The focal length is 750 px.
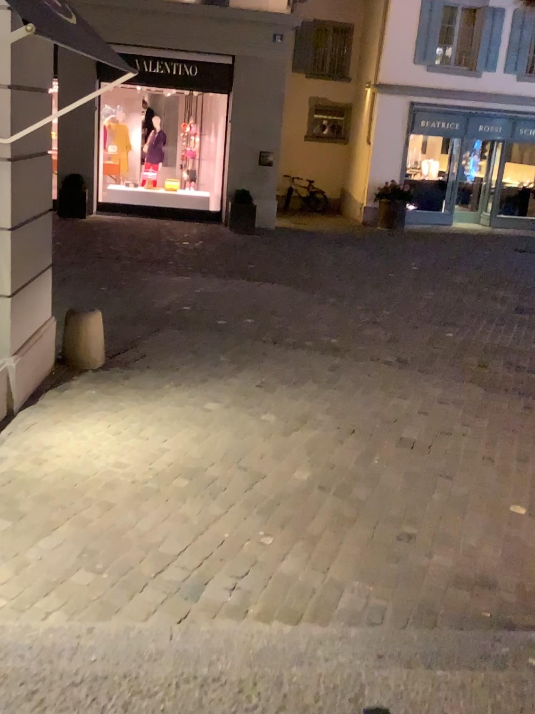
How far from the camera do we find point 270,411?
5.03m

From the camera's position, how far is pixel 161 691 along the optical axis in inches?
76.9

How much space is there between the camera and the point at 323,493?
400 cm

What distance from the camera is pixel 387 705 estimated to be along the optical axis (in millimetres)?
1971

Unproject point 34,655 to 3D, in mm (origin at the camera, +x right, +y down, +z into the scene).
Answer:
(-614, 783, 2028)

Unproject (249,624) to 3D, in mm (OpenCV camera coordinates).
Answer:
(-61, 909, 2623)

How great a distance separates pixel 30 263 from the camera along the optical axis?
468 cm

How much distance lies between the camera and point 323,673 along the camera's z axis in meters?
2.14

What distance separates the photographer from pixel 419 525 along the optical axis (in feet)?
12.4

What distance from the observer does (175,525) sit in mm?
3526

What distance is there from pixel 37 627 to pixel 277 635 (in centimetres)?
75

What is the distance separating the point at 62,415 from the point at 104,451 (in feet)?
1.99

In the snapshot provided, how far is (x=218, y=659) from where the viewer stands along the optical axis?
219 cm

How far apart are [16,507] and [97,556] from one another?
60 centimetres

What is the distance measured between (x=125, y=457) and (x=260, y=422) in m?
1.00

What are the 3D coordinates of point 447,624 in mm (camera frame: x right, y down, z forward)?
(658, 972, 2805)
